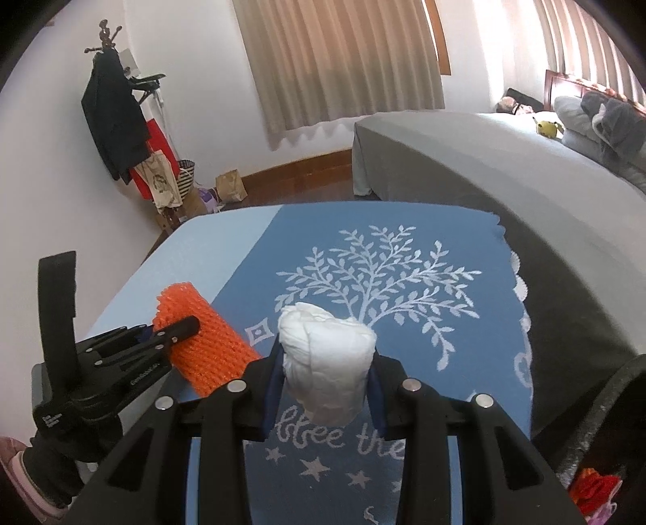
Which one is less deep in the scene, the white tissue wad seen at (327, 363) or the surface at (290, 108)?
The white tissue wad seen at (327, 363).

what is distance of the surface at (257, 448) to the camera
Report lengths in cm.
14.0 cm.

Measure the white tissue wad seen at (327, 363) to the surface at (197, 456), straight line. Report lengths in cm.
12.9 cm.

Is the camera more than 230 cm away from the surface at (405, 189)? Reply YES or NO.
NO.

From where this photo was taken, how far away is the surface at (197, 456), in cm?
12.0 cm.

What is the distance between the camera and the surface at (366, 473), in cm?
11.7 cm.

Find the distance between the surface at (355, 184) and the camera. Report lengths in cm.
152.8 cm.

